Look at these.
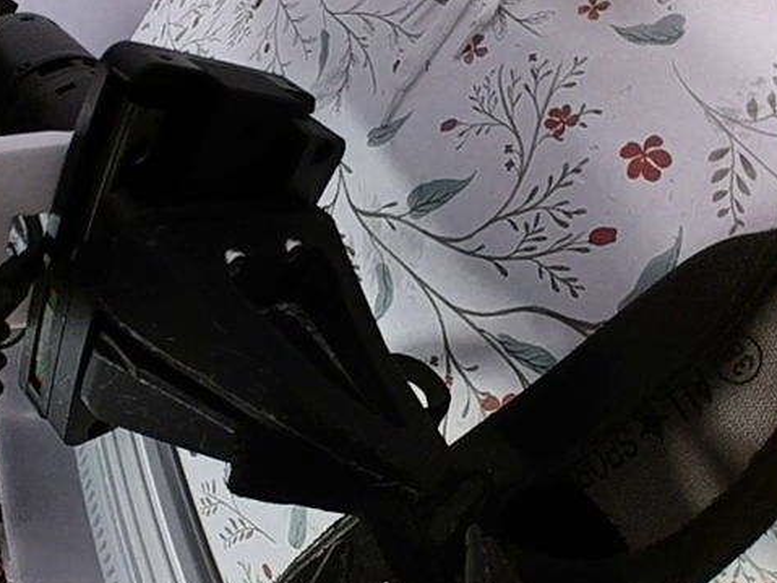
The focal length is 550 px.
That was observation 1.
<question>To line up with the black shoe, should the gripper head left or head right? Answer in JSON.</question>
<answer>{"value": "right"}</answer>
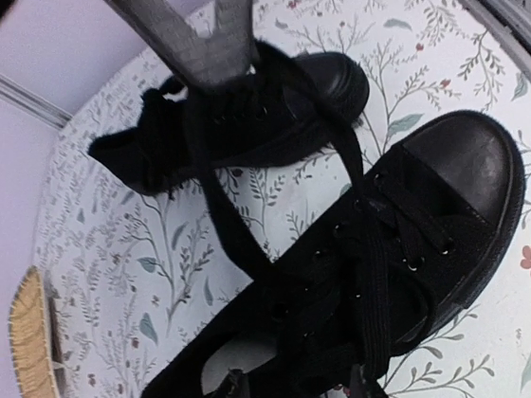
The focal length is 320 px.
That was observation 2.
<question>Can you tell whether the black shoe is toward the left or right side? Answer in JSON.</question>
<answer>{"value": "right"}</answer>
